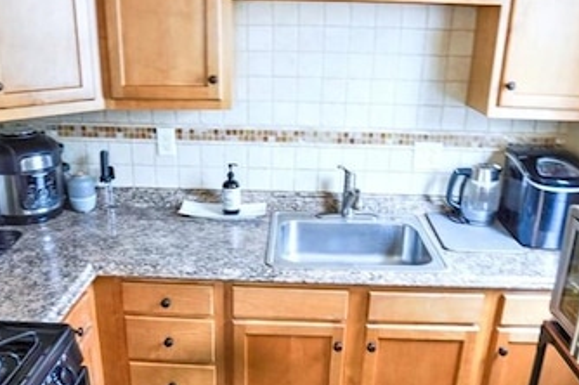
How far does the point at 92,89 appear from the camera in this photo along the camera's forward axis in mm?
1854

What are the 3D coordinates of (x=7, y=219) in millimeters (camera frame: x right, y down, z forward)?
(-1029, 100, 1972)

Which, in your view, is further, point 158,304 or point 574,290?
point 158,304

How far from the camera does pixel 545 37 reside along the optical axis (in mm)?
1823

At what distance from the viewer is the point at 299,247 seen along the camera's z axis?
85.2 inches

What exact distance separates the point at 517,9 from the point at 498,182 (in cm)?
63

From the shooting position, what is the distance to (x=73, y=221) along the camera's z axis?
204cm

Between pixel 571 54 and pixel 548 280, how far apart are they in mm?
744

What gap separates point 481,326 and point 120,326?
3.94 ft

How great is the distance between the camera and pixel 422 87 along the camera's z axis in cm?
219

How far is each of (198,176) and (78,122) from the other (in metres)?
0.53

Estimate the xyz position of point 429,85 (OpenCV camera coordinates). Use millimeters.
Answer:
(545, -415, 2182)

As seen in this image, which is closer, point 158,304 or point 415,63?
point 158,304

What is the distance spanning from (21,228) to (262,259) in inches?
35.4

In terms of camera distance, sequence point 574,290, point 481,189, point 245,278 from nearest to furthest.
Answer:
point 574,290 → point 245,278 → point 481,189

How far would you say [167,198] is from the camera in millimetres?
2263

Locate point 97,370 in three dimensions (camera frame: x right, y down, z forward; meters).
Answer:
(-0.65, 0.61, 1.83)

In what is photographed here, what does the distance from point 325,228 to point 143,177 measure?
2.59ft

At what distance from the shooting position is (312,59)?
2.16 metres

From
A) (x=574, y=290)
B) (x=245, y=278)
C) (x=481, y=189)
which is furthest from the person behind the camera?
(x=481, y=189)

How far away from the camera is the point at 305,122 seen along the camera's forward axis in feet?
7.31

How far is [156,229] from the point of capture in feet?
6.57
